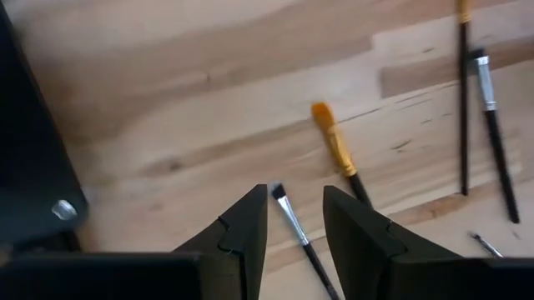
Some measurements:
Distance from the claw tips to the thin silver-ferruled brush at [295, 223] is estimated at 10.3 cm.
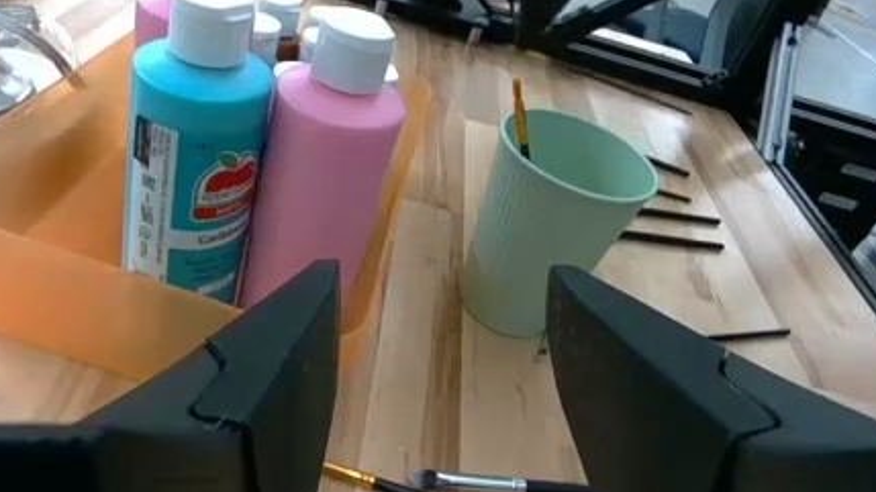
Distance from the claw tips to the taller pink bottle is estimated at 13.0 cm.
